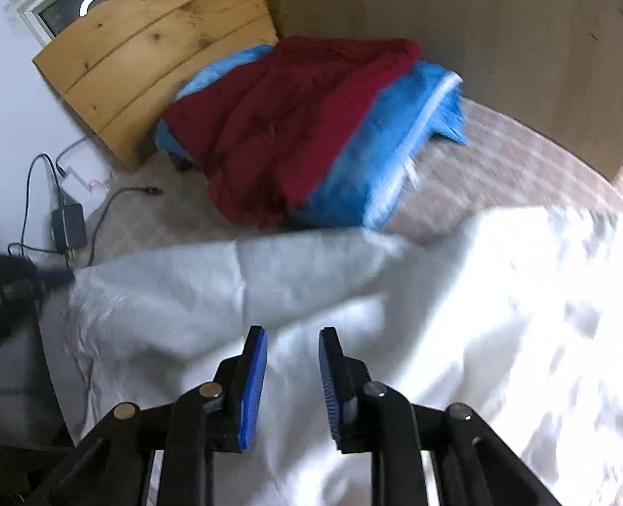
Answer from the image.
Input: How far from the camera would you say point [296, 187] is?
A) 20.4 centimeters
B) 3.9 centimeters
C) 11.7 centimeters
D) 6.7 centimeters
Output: A)
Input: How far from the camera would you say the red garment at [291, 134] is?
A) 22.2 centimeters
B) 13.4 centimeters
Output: A)
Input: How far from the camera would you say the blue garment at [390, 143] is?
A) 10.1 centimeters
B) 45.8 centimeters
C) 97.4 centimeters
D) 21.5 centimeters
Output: D)
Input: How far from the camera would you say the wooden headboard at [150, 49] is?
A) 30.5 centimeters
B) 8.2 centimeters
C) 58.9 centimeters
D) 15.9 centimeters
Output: A)
